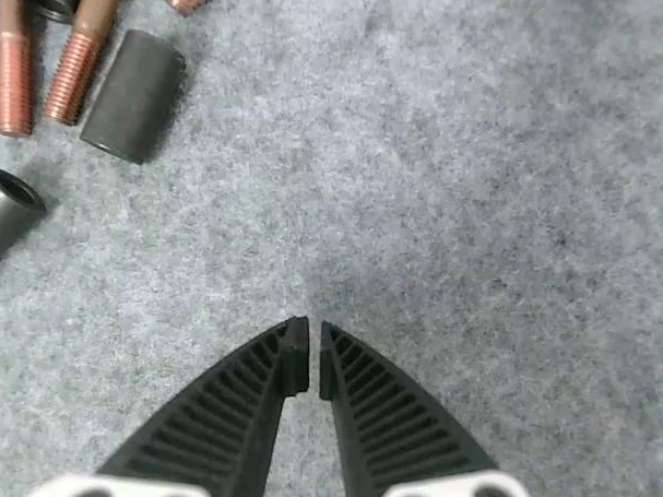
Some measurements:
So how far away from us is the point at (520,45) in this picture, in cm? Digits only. 14
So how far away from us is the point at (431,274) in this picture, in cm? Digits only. 14
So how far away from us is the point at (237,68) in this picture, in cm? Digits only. 15
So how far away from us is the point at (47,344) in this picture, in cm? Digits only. 15
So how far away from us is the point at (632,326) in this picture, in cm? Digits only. 13
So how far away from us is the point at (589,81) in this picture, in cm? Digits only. 14
